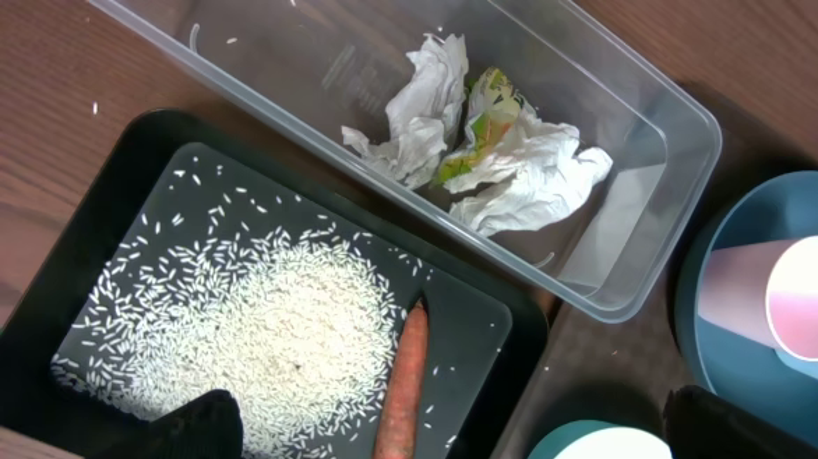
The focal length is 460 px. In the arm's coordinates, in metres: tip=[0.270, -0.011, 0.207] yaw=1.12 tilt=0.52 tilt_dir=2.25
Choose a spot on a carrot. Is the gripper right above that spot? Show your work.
Carrot: at (395, 440)
Spot straight below the gripper: (372, 305)
Error right in the image ≈ 0.014 m
Error up in the image ≈ -0.083 m
Image right, in the arm's axes = (cos(yaw), sin(yaw)) = (cos(1.12), sin(1.12)) = (0.436, 0.900)
Image up, in the arm's axes = (-sin(yaw), cos(yaw)) = (-0.900, 0.436)
Move = error right * image right + error up * image up = 0.014 * (0.436, 0.900) + (-0.083) * (-0.900, 0.436) = (0.081, -0.024) m
New position = tip + move = (0.270, -0.011) + (0.081, -0.024) = (0.351, -0.035) m
Length of the move = sqrt(0.081^2 + (-0.024)^2) = 0.084 m
Lined up (within 0.02 m)? 0.084 >= 0.02, so no
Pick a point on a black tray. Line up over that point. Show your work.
Black tray: at (50, 413)
Spot straight below the gripper: (372, 305)
Error right in the image ≈ -0.181 m
Error up in the image ≈ -0.059 m
Image right, in the arm's axes = (cos(yaw), sin(yaw)) = (cos(1.12), sin(1.12)) = (0.436, 0.900)
Image up, in the arm's axes = (-sin(yaw), cos(yaw)) = (-0.900, 0.436)
Move = error right * image right + error up * image up = -0.181 * (0.436, 0.900) + (-0.059) * (-0.900, 0.436) = (-0.026, -0.189) m
New position = tip + move = (0.270, -0.011) + (-0.026, -0.189) = (0.244, -0.200) m
Length of the move = sqrt((-0.026)^2 + (-0.189)^2) = 0.191 m
Lined up before moving (within 0.02 m)? 0.191 >= 0.02, so no
